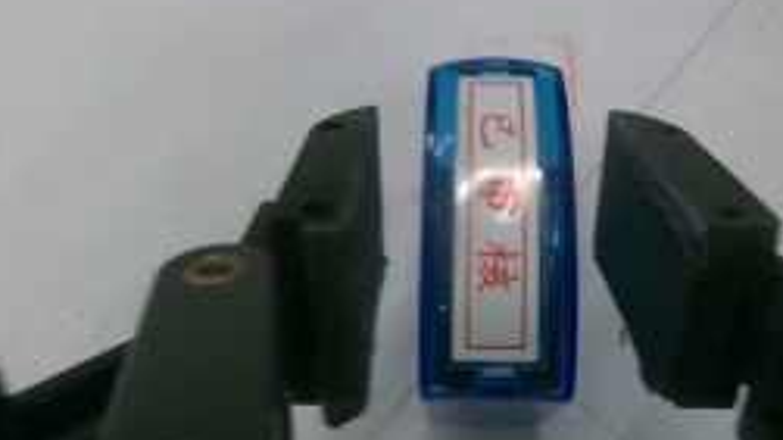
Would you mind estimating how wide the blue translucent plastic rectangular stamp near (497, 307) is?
21mm
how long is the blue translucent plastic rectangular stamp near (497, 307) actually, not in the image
50mm
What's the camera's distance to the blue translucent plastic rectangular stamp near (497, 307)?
93mm
